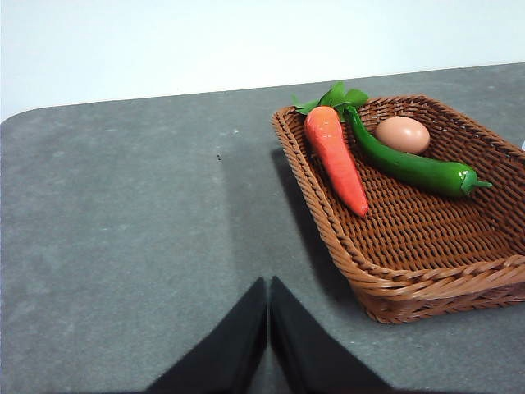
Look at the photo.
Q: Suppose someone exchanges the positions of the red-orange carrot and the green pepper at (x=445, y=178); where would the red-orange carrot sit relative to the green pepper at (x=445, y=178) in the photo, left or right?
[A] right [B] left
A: [A]
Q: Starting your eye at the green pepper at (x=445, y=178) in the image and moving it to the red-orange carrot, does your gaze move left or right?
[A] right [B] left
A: [B]
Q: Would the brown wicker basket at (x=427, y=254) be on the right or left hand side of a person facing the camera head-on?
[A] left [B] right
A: [A]
